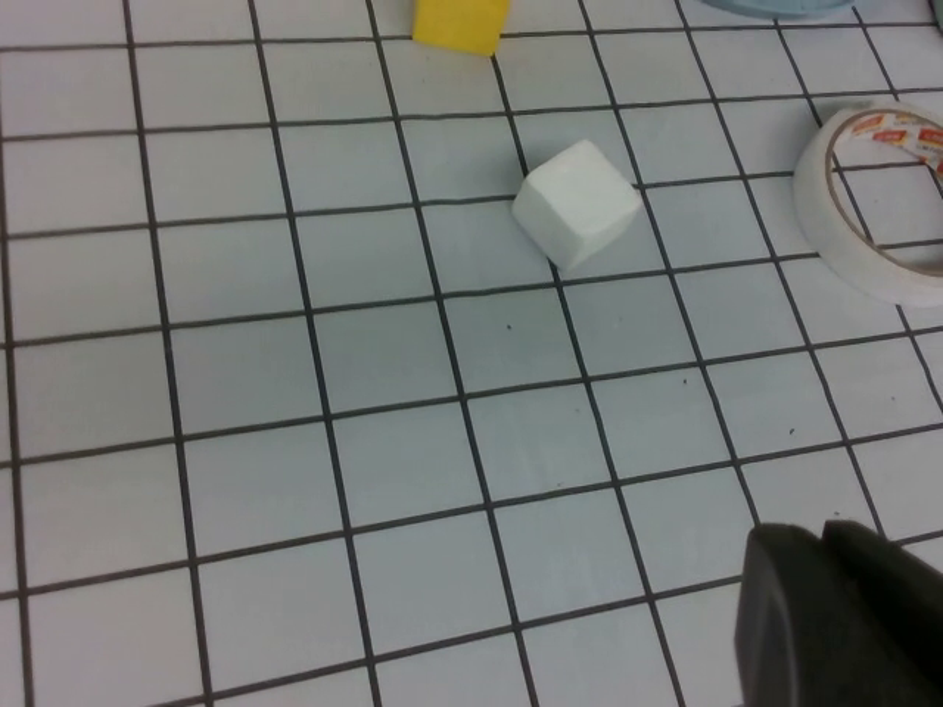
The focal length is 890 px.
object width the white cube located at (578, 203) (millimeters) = 43
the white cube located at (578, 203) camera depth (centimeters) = 35.5
